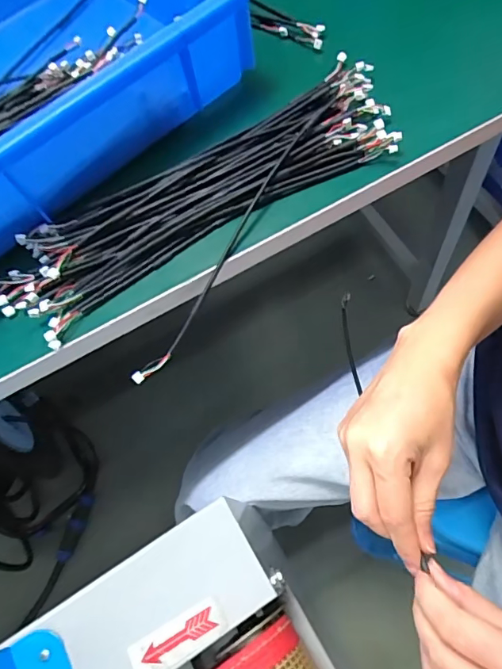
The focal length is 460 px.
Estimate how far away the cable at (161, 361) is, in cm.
31.9
